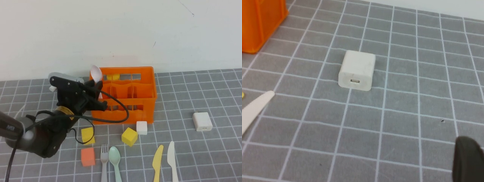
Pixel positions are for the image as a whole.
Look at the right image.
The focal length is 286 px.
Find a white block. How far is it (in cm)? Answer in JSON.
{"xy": [357, 71], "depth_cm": 38.9}
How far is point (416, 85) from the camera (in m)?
0.424
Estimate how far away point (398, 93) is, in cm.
40.7
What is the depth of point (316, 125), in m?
0.350
